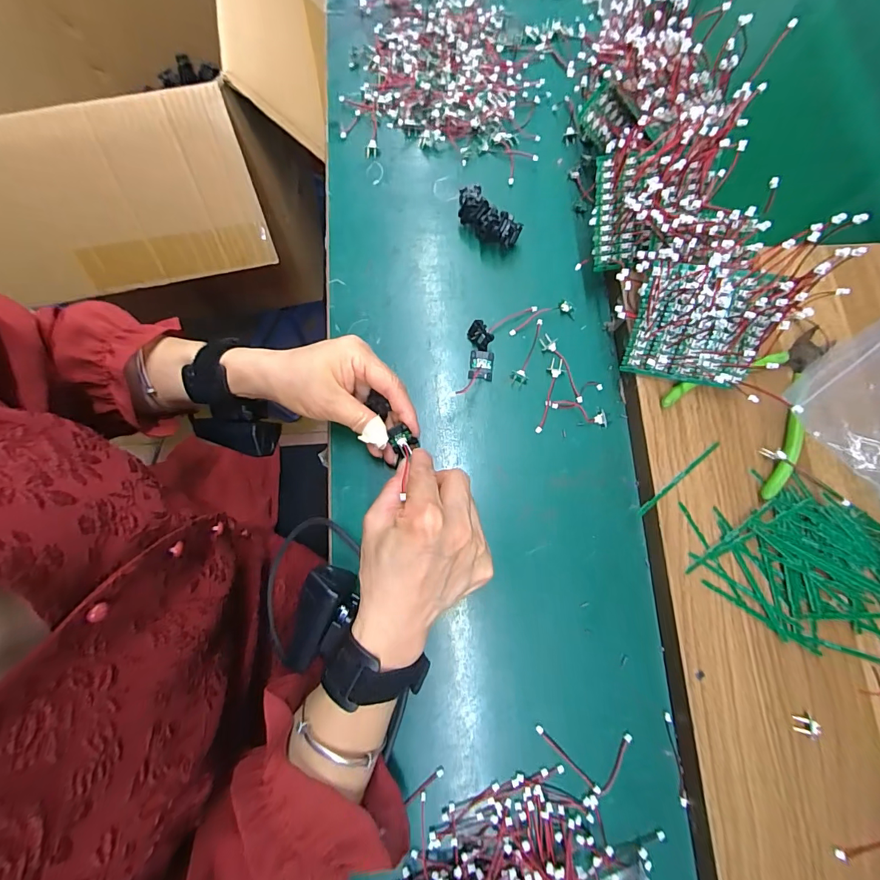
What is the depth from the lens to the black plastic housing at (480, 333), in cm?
35.7
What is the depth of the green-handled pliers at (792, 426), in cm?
31.8
